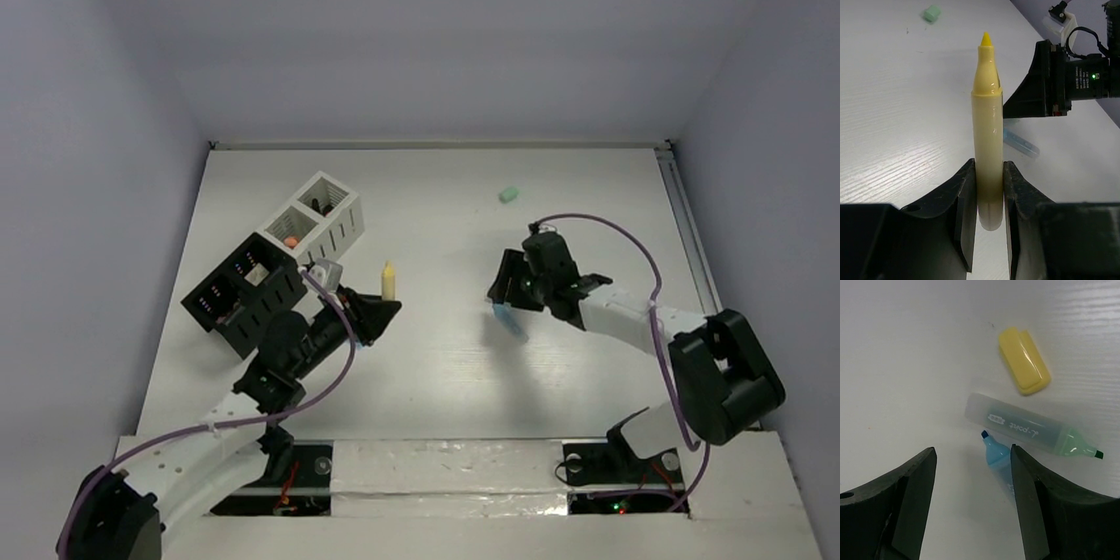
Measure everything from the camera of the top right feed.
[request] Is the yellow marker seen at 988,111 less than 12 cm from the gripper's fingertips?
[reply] yes
